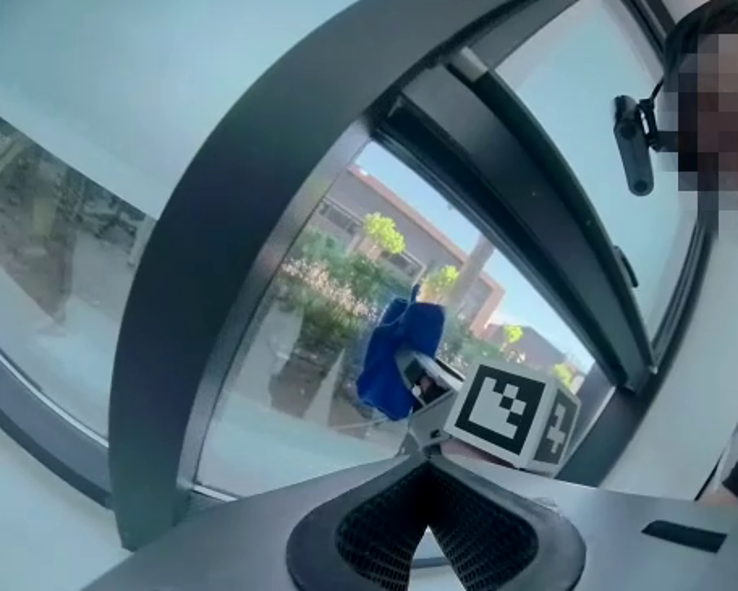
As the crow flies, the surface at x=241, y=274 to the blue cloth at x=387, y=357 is 0.176 m.
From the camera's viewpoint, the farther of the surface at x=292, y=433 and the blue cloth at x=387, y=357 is the surface at x=292, y=433.
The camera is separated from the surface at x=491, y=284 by 0.377 m.
